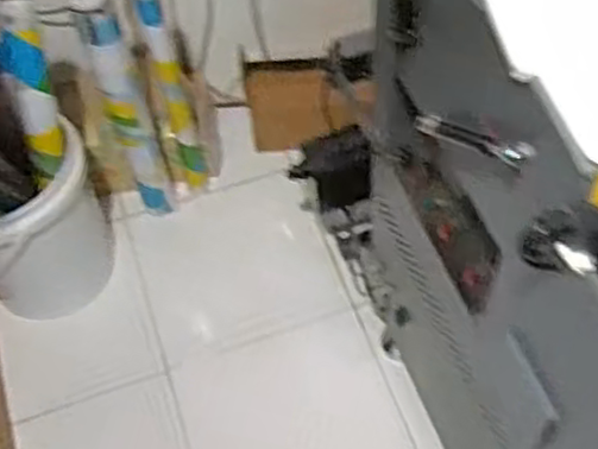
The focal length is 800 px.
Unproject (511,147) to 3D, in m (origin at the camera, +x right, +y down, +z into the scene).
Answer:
(0.187, -0.067, 0.697)

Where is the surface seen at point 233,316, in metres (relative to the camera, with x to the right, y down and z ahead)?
(-0.149, 0.211, 1.849)

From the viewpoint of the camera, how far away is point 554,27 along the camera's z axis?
26.72 inches

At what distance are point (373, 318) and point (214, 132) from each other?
60.2cm

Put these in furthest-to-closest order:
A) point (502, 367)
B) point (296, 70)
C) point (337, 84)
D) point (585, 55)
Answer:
1. point (296, 70)
2. point (337, 84)
3. point (502, 367)
4. point (585, 55)

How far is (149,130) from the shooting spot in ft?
5.538

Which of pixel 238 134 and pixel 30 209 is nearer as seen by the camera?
pixel 30 209

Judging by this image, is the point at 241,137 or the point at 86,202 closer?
the point at 86,202

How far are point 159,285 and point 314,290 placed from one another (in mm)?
353

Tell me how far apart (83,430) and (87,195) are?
1.492 feet

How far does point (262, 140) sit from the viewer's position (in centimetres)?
186.9

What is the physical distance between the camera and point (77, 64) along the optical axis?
1.736 meters

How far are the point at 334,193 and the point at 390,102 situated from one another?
0.547m

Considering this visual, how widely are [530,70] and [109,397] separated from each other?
119.7cm

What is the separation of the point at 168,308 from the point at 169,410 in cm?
29.1

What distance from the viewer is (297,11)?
1.840 metres

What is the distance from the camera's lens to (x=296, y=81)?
1.826 meters

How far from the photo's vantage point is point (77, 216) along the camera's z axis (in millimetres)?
1564

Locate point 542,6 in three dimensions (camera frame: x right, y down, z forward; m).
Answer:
(0.211, -0.189, 0.690)

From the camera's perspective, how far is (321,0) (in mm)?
1818

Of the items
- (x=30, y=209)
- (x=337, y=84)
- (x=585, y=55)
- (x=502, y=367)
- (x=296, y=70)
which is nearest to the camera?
(x=585, y=55)

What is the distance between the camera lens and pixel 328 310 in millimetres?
1807

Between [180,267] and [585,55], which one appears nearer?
[585,55]
